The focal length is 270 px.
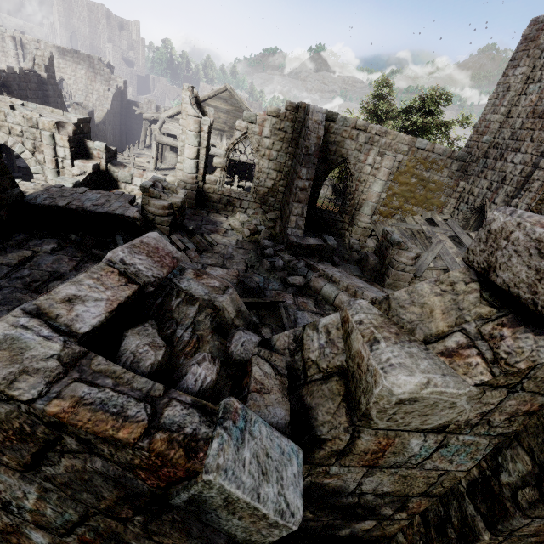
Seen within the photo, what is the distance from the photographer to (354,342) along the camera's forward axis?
6.05ft

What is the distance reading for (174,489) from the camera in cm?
99

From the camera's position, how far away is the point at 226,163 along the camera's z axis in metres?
14.3

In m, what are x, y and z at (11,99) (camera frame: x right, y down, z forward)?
(-12.14, -8.02, 12.67)

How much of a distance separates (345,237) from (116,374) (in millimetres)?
16424

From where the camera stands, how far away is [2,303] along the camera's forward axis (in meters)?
6.34

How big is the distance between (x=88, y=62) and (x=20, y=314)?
135 feet

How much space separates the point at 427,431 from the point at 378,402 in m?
0.52

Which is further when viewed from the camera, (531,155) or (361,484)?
(531,155)

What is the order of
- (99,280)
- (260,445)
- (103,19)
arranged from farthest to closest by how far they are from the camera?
(103,19) > (99,280) > (260,445)

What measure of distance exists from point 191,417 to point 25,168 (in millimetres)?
22005

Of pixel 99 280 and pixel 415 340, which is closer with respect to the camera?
pixel 99 280

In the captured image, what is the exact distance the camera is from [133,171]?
14.4m

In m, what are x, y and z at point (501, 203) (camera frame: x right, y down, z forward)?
(11.06, -3.29, 13.09)

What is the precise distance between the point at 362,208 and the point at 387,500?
1499 centimetres

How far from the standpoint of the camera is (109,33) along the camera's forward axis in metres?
74.2

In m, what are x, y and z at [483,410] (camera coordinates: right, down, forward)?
(1.33, 0.87, 1.71)

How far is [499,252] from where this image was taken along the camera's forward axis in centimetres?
173

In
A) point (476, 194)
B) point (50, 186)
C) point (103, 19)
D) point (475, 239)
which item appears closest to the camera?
point (475, 239)

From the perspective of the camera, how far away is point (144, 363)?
1.25 m

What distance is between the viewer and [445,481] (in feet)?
7.27

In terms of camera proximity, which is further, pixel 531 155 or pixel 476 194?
pixel 476 194

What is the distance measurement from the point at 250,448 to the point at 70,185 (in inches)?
558
